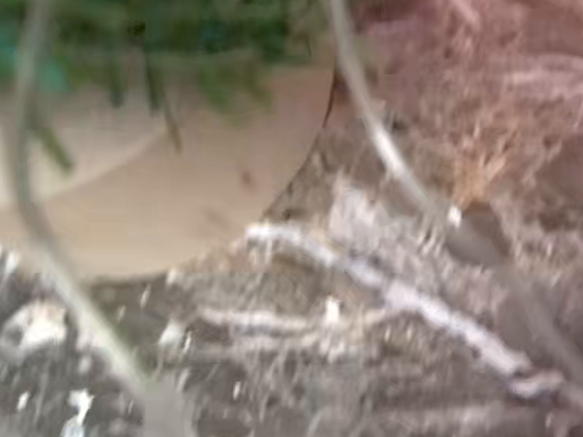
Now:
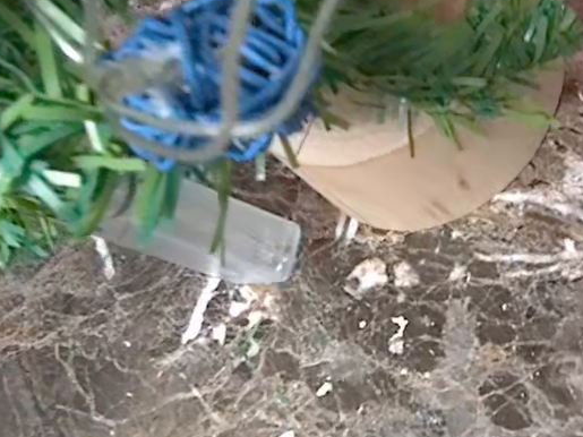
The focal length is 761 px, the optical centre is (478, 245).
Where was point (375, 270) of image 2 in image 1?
[48, 317]
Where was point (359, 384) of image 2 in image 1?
out of view
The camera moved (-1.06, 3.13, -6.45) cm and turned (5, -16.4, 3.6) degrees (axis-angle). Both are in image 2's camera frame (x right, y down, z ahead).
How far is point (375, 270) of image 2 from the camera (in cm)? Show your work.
Match in image 1: (48, 317)
Lens distortion: small
Without the rotation = (48, 317) rotated by (-5, 16.4, -3.6) degrees = (304, 392)
Parallax in y = 392 - 270 = 122 px
Pixels from centre = 392 - 245 = 147 px
Depth = (focal length * move down - pixels from centre * move ahead) / parallax = (761 * 3.13 - 147 * (-6.45)) / 122 = (2381.93 - (-948.15)) / 122 = 3330.08 / 122 = 27.3 cm
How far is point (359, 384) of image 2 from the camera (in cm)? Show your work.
Match in image 1: out of view, so can't triangulate
Depth ~ 26.0 cm
